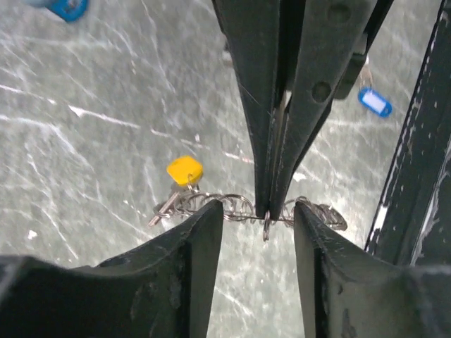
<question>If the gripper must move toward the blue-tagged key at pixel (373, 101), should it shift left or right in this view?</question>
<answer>right</answer>
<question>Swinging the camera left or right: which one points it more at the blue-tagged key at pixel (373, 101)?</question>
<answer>right</answer>
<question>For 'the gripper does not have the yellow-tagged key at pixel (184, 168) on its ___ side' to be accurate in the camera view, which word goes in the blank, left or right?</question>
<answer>right</answer>
